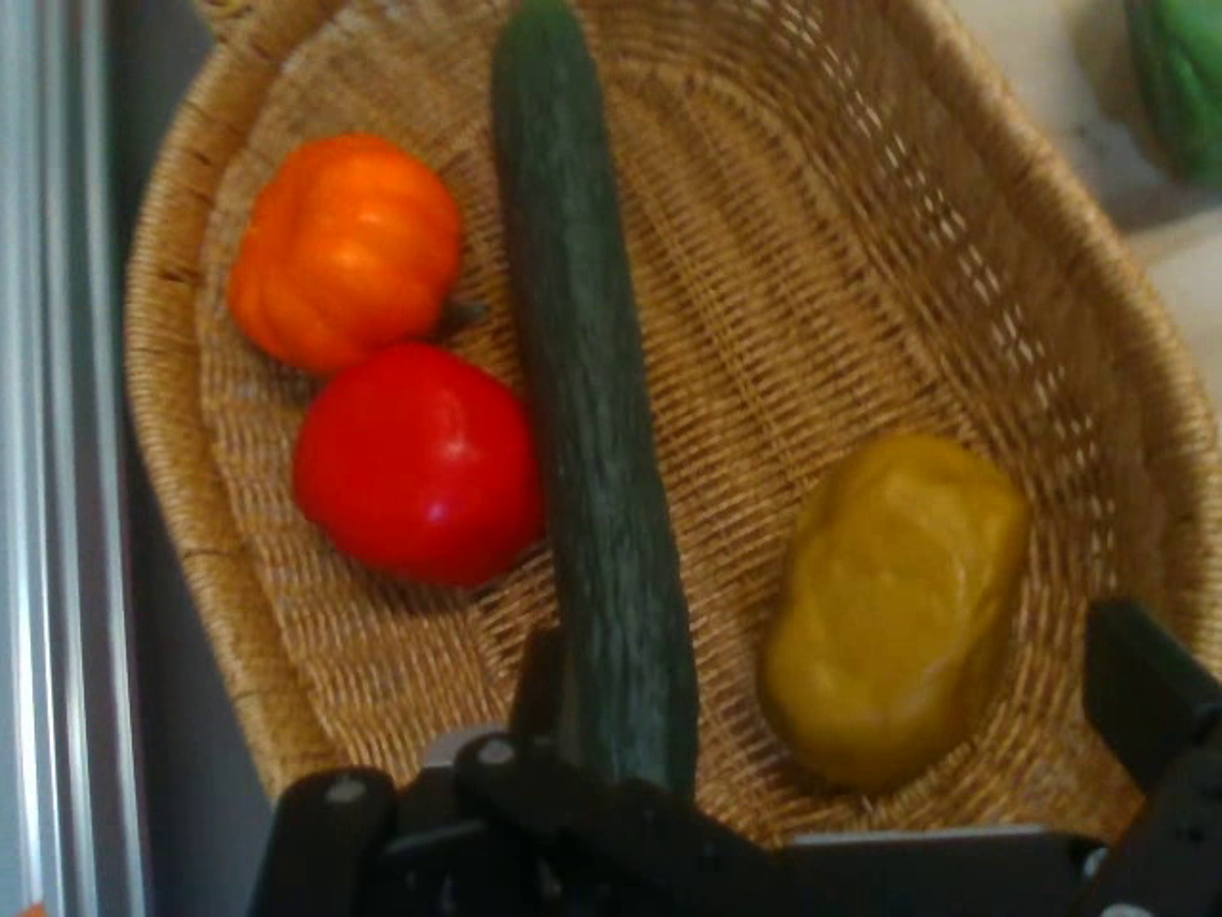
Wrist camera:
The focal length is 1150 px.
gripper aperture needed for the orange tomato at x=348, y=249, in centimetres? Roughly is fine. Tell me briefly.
Measured across, the orange tomato at x=348, y=249 comes to 7cm.
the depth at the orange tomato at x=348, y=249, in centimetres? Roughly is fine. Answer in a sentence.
Looking through the camera, the orange tomato at x=348, y=249 is about 35cm away.
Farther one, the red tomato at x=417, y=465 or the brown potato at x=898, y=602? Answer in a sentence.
Seen from the camera, of the red tomato at x=417, y=465 and the brown potato at x=898, y=602 the further one is the red tomato.
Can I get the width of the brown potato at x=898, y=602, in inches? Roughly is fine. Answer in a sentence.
The span of the brown potato at x=898, y=602 from edge to edge is 2in.
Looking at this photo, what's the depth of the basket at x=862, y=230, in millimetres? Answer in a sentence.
The camera sees the basket at x=862, y=230 at a depth of 357mm.
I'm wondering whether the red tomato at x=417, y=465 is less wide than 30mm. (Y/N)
N
